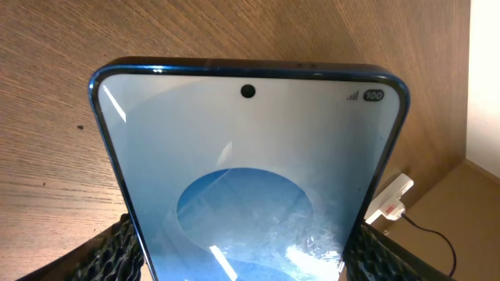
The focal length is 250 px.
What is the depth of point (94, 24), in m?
0.147
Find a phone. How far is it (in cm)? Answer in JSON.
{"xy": [248, 141], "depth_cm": 6.8}
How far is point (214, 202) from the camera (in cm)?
7.8
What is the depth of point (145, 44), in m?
0.167
